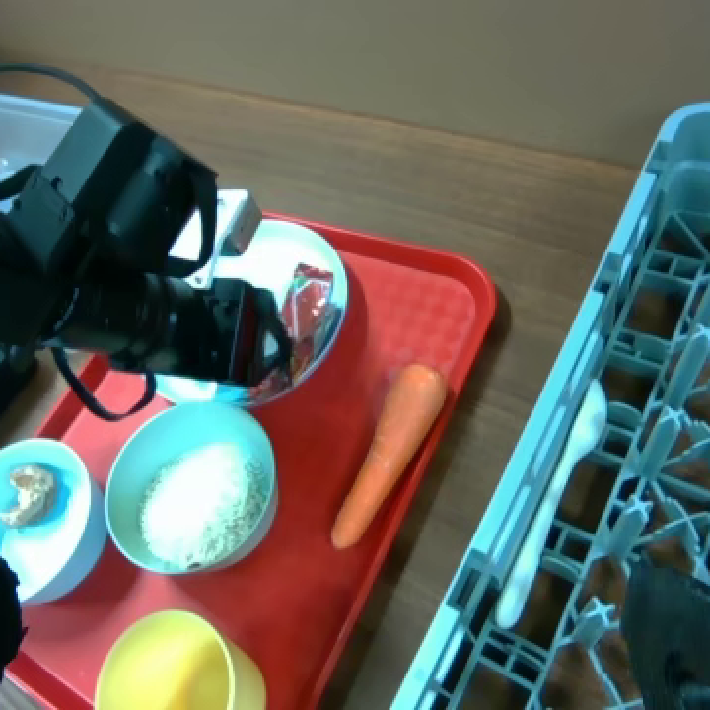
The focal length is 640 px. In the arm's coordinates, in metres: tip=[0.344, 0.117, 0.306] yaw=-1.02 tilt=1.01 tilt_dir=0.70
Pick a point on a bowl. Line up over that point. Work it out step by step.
Bowl: at (52, 549)
Going straight down, the gripper lands at: (445, 709)
Gap right in the picture ~ -0.271 m
Gap up in the picture ~ 0.103 m
Picture right, in the arm's axes = (cos(yaw), sin(yaw)) = (cos(-1.02), sin(-1.02)) = (0.523, -0.852)
Picture up, in the arm's axes = (-sin(yaw), cos(yaw)) = (0.852, 0.523)
Move = gap right * picture right + gap up * picture up = -0.271 * (0.523, -0.852) + 0.103 * (0.852, 0.523) = (-0.054, 0.285) m
Goal = tip + move = (0.344, 0.117) + (-0.054, 0.285) = (0.290, 0.402) m
Length of the move = sqrt((-0.054)**2 + 0.285**2) = 0.290 m
Lined up to begin with (within 0.02 m)? 0.290 >= 0.02, so no
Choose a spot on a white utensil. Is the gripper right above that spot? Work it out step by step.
White utensil: at (590, 421)
Going straight down, the gripper lands at: (445, 709)
Gap right in the picture ~ 0.102 m
Gap up in the picture ~ 0.146 m
Picture right, in the arm's axes = (cos(yaw), sin(yaw)) = (cos(-1.02), sin(-1.02)) = (0.523, -0.852)
Picture up, in the arm's axes = (-sin(yaw), cos(yaw)) = (0.852, 0.523)
Move = gap right * picture right + gap up * picture up = 0.102 * (0.523, -0.852) + 0.146 * (0.852, 0.523) = (0.178, -0.011) m
Goal = tip + move = (0.344, 0.117) + (0.178, -0.011) = (0.522, 0.106) m
Length of the move = sqrt(0.178**2 + (-0.011)**2) = 0.178 m
Lined up (within 0.02 m)? 0.178 >= 0.02, so no
